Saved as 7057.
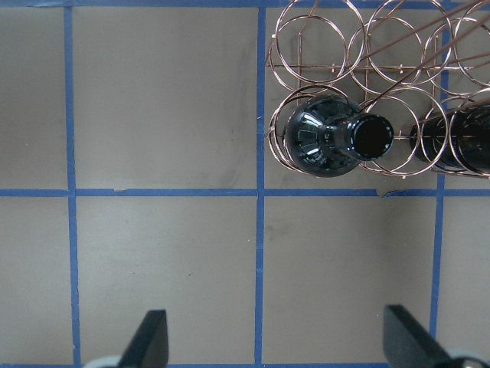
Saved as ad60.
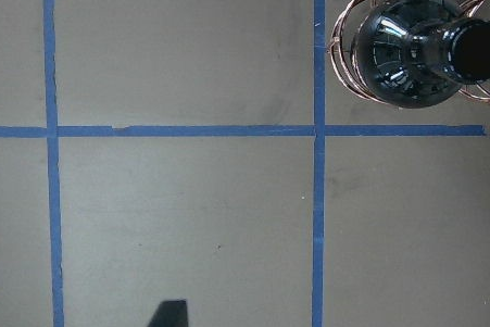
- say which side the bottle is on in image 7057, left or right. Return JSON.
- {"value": "right"}
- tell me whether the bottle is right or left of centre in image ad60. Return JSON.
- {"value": "right"}
